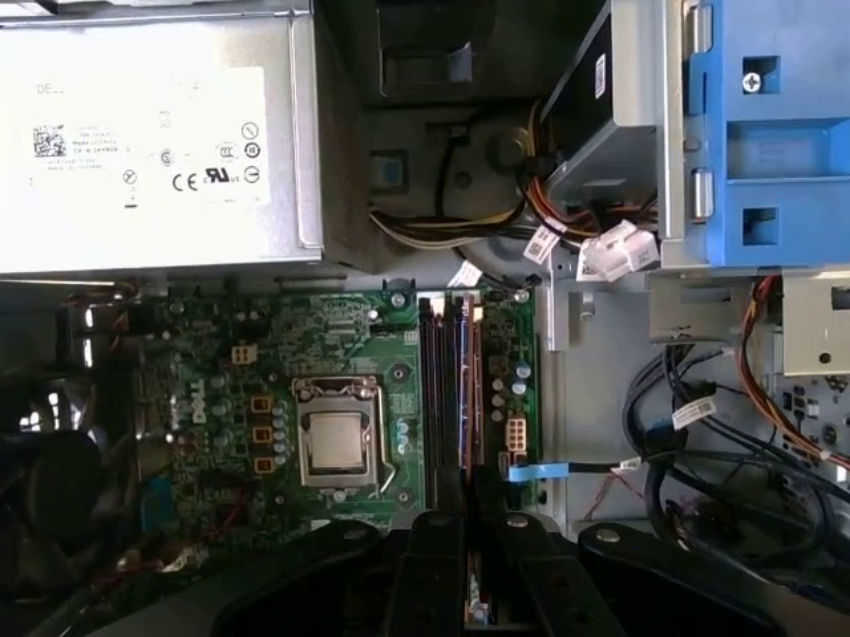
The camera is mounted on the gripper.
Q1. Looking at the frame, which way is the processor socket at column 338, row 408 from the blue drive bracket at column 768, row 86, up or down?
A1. Down.

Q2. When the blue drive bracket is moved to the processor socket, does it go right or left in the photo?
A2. Left.

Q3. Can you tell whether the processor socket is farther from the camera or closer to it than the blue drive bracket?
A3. Farther.

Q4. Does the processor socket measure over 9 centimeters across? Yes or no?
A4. No.

